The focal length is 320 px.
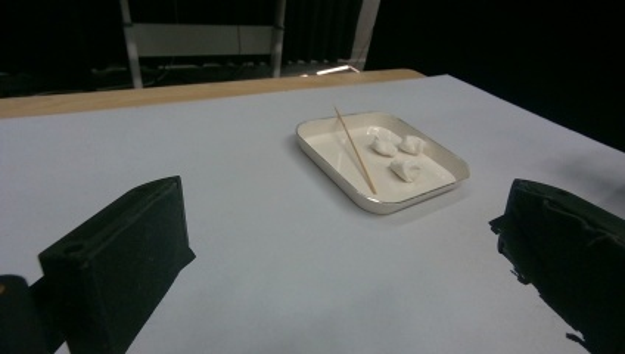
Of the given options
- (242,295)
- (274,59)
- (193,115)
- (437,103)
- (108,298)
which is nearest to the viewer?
(108,298)

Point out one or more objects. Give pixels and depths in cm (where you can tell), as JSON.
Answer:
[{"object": "thin wooden stick", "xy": [355, 151], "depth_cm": 35.4}, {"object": "shallow white tray", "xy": [442, 183]}]

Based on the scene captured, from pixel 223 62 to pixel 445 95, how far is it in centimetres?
172.4

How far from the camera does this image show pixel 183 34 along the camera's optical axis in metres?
1.54

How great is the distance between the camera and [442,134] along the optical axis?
43.1 centimetres

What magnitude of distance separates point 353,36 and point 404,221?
244.1 cm

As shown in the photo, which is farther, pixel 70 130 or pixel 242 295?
pixel 70 130

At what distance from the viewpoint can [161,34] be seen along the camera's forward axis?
4.916 ft

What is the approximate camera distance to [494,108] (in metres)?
0.55

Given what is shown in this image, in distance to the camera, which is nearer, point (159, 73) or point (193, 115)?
point (193, 115)

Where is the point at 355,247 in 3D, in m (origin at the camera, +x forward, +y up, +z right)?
(0.247, -0.054, 0.033)

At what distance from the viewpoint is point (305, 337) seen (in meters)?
0.19

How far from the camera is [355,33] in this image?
97.94 inches

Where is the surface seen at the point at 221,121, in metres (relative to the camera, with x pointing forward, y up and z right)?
(0.371, 0.064, -0.105)

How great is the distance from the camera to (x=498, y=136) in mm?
456

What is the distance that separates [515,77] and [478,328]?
89.2 centimetres

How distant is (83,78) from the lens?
147.9cm

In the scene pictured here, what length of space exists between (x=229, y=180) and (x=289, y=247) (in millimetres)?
91
